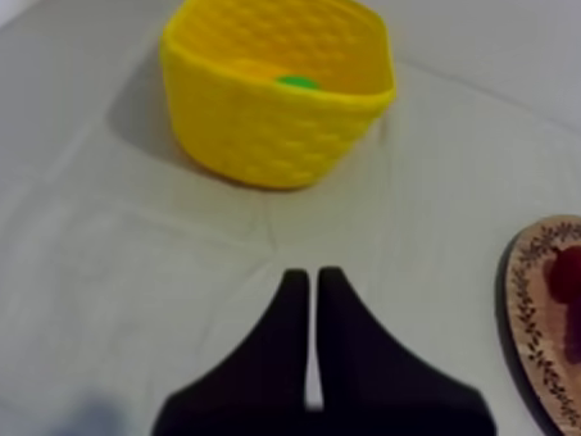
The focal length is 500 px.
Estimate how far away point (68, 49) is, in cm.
51.1
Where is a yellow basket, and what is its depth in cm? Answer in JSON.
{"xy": [263, 26], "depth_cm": 53.3}
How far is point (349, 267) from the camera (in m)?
0.40
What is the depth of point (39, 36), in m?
0.52
